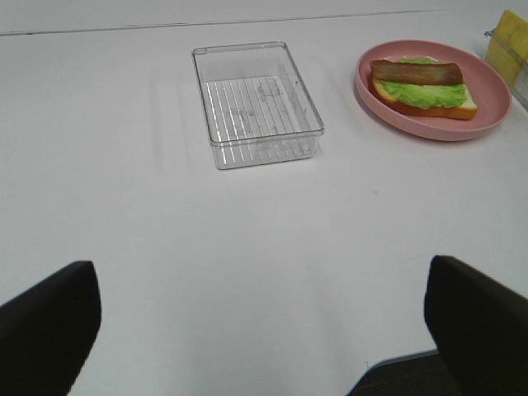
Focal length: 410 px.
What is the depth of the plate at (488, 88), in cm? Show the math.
Physical span ≈ 20.3 cm
Opposite edges: (357, 68), (507, 112)
Apparent span = √((507 − 357)² + (112 − 68)²) = 156 px
Distance from the camera = focal length × physical span / apparent span = 410 × 20.3 / 156 = 53.4 cm
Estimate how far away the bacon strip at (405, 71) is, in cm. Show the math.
Physical span ≈ 12.2 cm
Opposite edges: (372, 70), (462, 75)
Apparent span = √((462 − 372)² + (75 − 70)²) = 90 px
Distance from the camera = focal length × physical span / apparent span = 410 × 12.2 / 90 = 55.6 cm
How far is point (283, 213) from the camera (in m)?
0.439
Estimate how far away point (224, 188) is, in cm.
45.8
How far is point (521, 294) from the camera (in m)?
0.388
